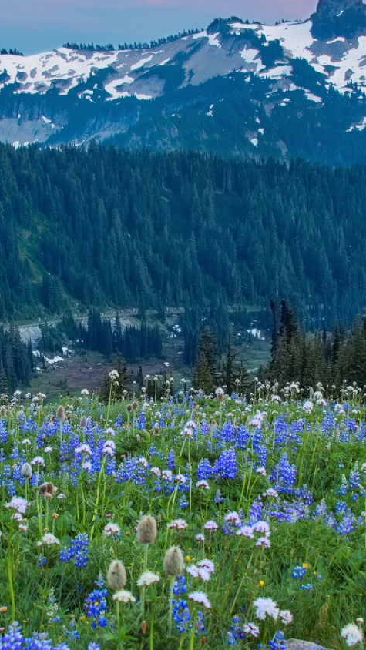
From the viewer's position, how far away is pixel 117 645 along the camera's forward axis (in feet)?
18.0

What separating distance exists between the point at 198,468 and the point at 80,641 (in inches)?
171

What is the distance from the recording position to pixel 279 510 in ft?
30.8

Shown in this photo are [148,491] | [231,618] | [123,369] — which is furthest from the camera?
[123,369]

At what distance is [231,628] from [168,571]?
6.95 feet

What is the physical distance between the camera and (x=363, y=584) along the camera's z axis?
7.81 m

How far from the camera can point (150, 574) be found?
4747 millimetres

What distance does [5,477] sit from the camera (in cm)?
1061

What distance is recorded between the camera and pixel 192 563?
722 cm

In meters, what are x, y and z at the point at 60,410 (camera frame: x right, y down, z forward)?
(-1.83, 1.28, 10.68)

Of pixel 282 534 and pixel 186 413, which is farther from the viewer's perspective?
pixel 186 413

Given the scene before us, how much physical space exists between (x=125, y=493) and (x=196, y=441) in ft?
8.66

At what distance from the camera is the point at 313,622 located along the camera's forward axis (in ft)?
23.3

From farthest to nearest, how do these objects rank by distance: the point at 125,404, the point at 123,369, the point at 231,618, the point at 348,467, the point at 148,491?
the point at 123,369, the point at 125,404, the point at 348,467, the point at 148,491, the point at 231,618

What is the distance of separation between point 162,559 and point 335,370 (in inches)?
2494

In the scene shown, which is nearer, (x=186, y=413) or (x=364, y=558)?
(x=364, y=558)

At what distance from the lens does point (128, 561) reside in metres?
7.56

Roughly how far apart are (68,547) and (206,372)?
176ft

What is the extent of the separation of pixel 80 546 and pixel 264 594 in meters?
2.05

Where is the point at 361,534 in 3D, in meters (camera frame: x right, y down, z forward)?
(2.22, 2.61, 9.07)

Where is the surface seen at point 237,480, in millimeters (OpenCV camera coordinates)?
(824, 2357, 10946)

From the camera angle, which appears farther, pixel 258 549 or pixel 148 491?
pixel 148 491

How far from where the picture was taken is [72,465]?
1074cm
